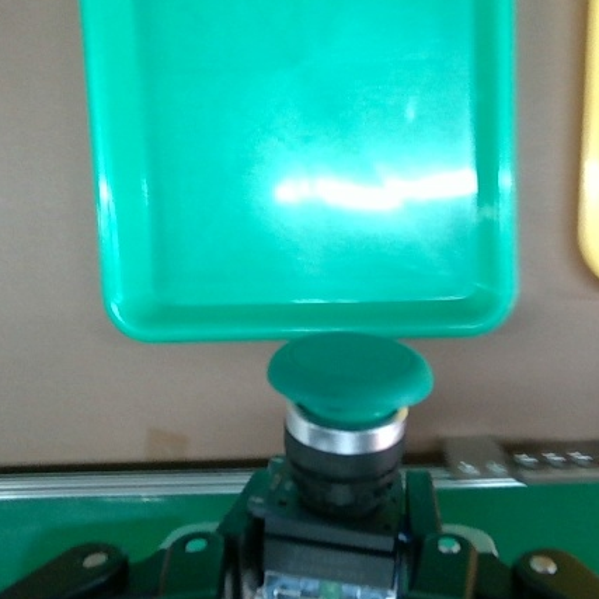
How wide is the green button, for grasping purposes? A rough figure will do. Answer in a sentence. Side to side, the width of the green button is about 4 cm.
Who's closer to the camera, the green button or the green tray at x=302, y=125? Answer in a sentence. Looking at the green button and the green tray at x=302, y=125, the camera sits closer to the green button.
